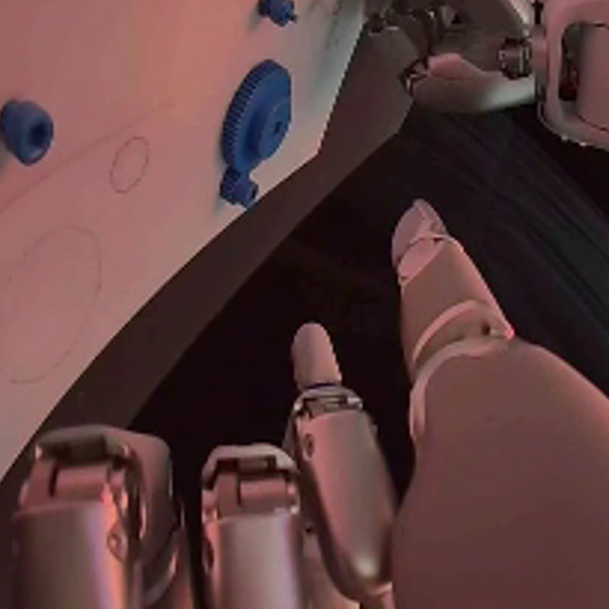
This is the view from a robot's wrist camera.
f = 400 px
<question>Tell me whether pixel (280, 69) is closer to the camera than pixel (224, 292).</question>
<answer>yes</answer>
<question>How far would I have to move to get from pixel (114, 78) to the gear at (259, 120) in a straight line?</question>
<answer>approx. 116mm</answer>
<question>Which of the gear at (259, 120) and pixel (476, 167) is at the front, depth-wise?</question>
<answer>the gear at (259, 120)</answer>
